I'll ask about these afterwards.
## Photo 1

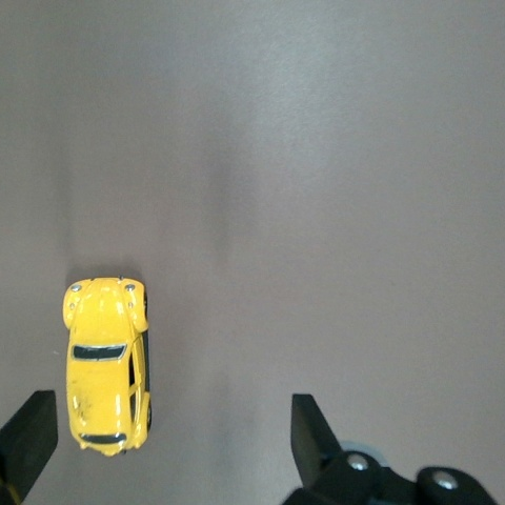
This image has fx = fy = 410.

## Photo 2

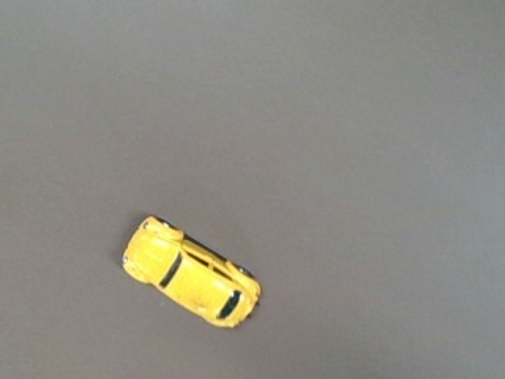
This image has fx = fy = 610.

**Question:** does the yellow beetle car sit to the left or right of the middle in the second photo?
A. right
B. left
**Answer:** B

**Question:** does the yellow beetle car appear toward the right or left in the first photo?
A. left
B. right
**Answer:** A

